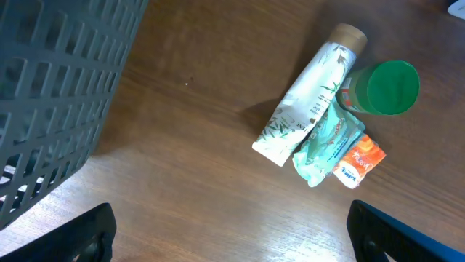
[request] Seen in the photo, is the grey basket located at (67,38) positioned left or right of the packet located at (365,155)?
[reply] left
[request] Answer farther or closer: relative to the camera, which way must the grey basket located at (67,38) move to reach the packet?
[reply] farther
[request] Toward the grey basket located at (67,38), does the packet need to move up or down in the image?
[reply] up
